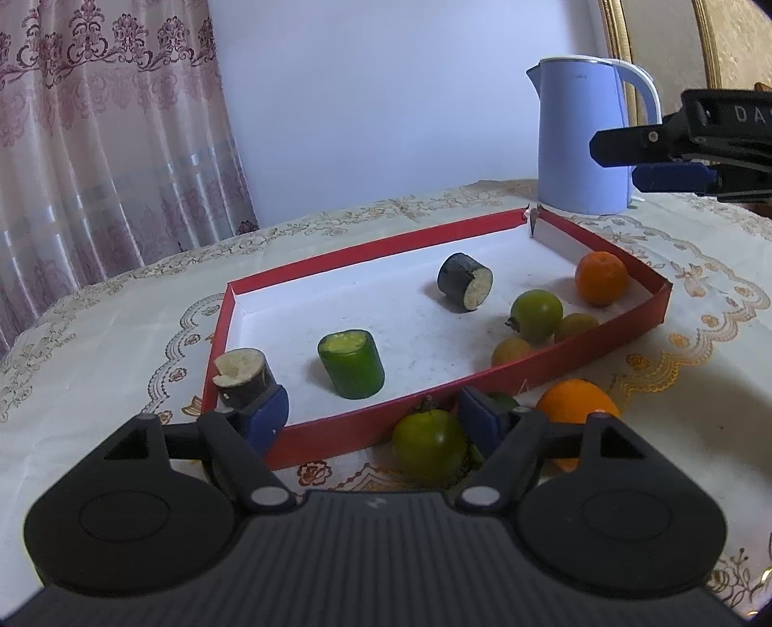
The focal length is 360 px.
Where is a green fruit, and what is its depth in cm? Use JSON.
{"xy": [429, 445], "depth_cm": 14.3}
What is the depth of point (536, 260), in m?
0.321
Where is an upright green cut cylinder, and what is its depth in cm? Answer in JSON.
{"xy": [350, 363], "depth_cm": 19.2}
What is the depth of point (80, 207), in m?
0.644
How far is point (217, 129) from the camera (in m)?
1.068
